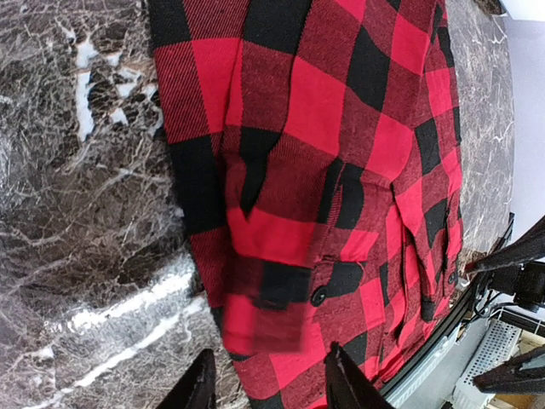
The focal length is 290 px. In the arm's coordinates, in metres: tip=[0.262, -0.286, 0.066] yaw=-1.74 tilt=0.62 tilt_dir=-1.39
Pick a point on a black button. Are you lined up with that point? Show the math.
Black button: pixel (318, 297)
Where the gripper would land if lowered straight down: (226, 315)
Offset right in the picture: about 0.056 m
Offset up in the picture: about -0.011 m (measured in the arm's xy plane; from this camera angle, the point appears above the landing spot)
Picture right, in the arm's axes = (cos(yaw), sin(yaw)) = (cos(-1.74), sin(-1.74)) = (-0.168, -0.986)
Picture up, in the arm's axes = (-sin(yaw), cos(yaw)) = (0.986, -0.168)
Move = offset right * picture right + offset up * picture up = 0.056 * (-0.168, -0.986) + (-0.011) * (0.986, -0.168) = (-0.020, -0.053) m
Goal = tip + move = (0.262, -0.286) + (-0.020, -0.053) = (0.242, -0.339) m
Length of the move = sqrt((-0.020)^2 + (-0.053)^2) = 0.057 m
Lined up (within 0.02 m)? 0.057 >= 0.02, so no
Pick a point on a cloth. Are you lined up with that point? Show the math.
Cloth: pixel (311, 111)
Where the gripper would land if lowered straight down: (226, 315)
Offset right in the picture: about 0.047 m
Offset up in the picture: about 0.086 m
Picture right, in the arm's axes = (cos(yaw), sin(yaw)) = (cos(-1.74), sin(-1.74)) = (-0.168, -0.986)
Picture up, in the arm's axes = (-sin(yaw), cos(yaw)) = (0.986, -0.168)
Move = offset right * picture right + offset up * picture up = 0.047 * (-0.168, -0.986) + 0.086 * (0.986, -0.168) = (0.077, -0.061) m
Goal = tip + move = (0.262, -0.286) + (0.077, -0.061) = (0.339, -0.347) m
Length of the move = sqrt(0.077^2 + (-0.061)^2) = 0.098 m
Lined up (within 0.02 m)? 0.098 >= 0.02, so no
